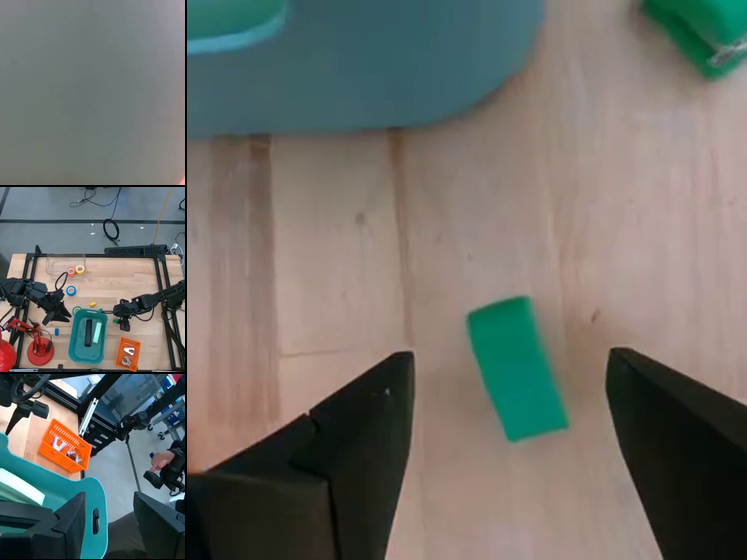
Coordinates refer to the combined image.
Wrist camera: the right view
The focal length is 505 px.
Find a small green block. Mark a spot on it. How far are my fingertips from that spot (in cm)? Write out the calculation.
Where the fingertips would meet: pixel (510, 369), depth ≈ 10.9 cm
Small green block: pixel (517, 370), depth ≈ 13.1 cm
Forward = object depth - fingertip depth = 13.1 - 10.9 = 2.2 cm
Right of the fingertips ≈ 0.4 cm
Down from the fingertips ≈ 0.4 cm
Straight-line distance = √(forward² + right² + down²) = √(2.2² + 0.4² + 0.4²) = 2.3 cm
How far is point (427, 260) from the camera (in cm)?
15.9
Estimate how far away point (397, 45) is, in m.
0.101
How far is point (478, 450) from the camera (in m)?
0.150
